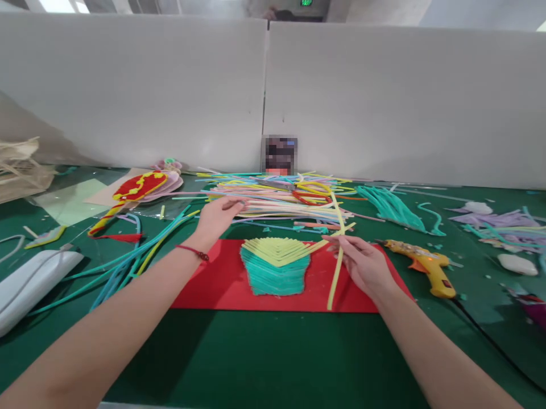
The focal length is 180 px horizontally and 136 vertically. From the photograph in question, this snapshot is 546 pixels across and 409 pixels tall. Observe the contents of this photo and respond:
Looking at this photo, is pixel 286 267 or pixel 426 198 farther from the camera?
pixel 426 198

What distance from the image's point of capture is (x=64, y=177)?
0.500m

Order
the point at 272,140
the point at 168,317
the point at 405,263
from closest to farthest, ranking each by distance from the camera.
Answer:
the point at 168,317 → the point at 405,263 → the point at 272,140

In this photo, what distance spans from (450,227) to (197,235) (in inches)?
22.51

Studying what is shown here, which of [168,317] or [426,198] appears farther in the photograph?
[426,198]

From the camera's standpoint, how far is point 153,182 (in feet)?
1.458

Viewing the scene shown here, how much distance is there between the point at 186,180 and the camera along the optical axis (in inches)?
20.77

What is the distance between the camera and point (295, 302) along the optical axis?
275 millimetres

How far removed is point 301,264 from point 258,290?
9.3cm

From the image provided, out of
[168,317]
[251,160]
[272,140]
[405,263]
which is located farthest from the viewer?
[251,160]

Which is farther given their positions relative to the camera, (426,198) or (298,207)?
(426,198)

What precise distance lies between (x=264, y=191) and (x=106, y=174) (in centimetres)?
52.0

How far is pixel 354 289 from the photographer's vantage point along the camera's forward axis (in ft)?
0.997

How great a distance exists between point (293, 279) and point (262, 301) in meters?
0.067

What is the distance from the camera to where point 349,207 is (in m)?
0.493

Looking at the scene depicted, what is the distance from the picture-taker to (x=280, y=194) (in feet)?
1.469

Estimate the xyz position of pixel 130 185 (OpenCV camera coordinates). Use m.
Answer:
(-0.381, -0.068, 0.443)

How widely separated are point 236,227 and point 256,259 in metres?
0.111

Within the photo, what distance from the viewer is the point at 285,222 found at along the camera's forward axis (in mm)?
411

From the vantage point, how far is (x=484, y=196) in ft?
1.880

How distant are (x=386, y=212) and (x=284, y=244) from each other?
299 millimetres

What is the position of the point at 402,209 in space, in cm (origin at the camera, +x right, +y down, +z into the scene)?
(32.5, 1.6, 47.0)

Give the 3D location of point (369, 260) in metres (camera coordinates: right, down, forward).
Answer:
(0.149, 0.116, 0.286)
